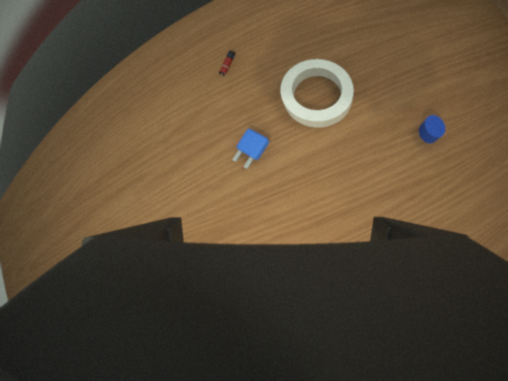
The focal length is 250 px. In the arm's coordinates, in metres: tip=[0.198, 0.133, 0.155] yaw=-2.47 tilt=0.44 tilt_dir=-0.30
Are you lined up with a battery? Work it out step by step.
Battery: at (227, 63)
Where the gripper would land: (307, 226)
Offset right in the image ≈ -0.128 m
Offset up in the image ≈ 0.284 m
Image right, in the arm's axes = (cos(yaw), sin(yaw)) = (cos(-2.47), sin(-2.47)) = (-0.783, -0.622)
Image up, in the arm's axes = (-sin(yaw), cos(yaw)) = (0.622, -0.783)
Move = offset right * image right + offset up * image up = -0.128 * (-0.783, -0.622) + 0.284 * (0.622, -0.783) = (0.277, -0.143) m
Target = tip + move = (0.198, 0.133) + (0.277, -0.143) = (0.475, -0.010) m
Distance to move = sqrt(0.277^2 + (-0.143)^2) = 0.312 m
Lined up (within 0.02 m)? 0.312 >= 0.02, so no
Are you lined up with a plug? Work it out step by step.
Plug: at (251, 146)
Where the gripper would land: (307, 226)
Offset right in the image ≈ -0.080 m
Offset up in the image ≈ 0.117 m
Image right, in the arm's axes = (cos(yaw), sin(yaw)) = (cos(-2.47), sin(-2.47)) = (-0.783, -0.622)
Image up, in the arm's axes = (-sin(yaw), cos(yaw)) = (0.622, -0.783)
Move = offset right * image right + offset up * image up = -0.080 * (-0.783, -0.622) + 0.117 * (0.622, -0.783) = (0.135, -0.042) m
Target = tip + move = (0.198, 0.133) + (0.135, -0.042) = (0.333, 0.091) m
Distance to move = sqrt(0.135^2 + (-0.042)^2) = 0.141 m
Lined up (within 0.02 m)? 0.141 >= 0.02, so no
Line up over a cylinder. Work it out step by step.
Cylinder: at (432, 129)
Where the gripper would land: (307, 226)
Offset right in the image ≈ 0.190 m
Offset up in the image ≈ 0.128 m
Image right, in the arm's axes = (cos(yaw), sin(yaw)) = (cos(-2.47), sin(-2.47)) = (-0.783, -0.622)
Image up, in the arm's axes = (-sin(yaw), cos(yaw)) = (0.622, -0.783)
Move = offset right * image right + offset up * image up = 0.190 * (-0.783, -0.622) + 0.128 * (0.622, -0.783) = (-0.069, -0.218) m
Target = tip + move = (0.198, 0.133) + (-0.069, -0.218) = (0.129, -0.085) m
Distance to move = sqrt((-0.069)^2 + (-0.218)^2) = 0.229 m
Already lined up (within 0.02 m)? 0.229 >= 0.02, so no
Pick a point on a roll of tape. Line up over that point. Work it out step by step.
Roll of tape: at (317, 71)
Where the gripper would land: (307, 226)
Offset right in the image ≈ 0.027 m
Offset up in the image ≈ 0.239 m
Image right, in the arm's axes = (cos(yaw), sin(yaw)) = (cos(-2.47), sin(-2.47)) = (-0.783, -0.622)
Image up, in the arm's axes = (-sin(yaw), cos(yaw)) = (0.622, -0.783)
Move = offset right * image right + offset up * image up = 0.027 * (-0.783, -0.622) + 0.239 * (0.622, -0.783) = (0.128, -0.204) m
Target = tip + move = (0.198, 0.133) + (0.128, -0.204) = (0.326, -0.071) m
Distance to move = sqrt(0.128^2 + (-0.204)^2) = 0.241 m
Already lined up (within 0.02 m)? 0.241 >= 0.02, so no
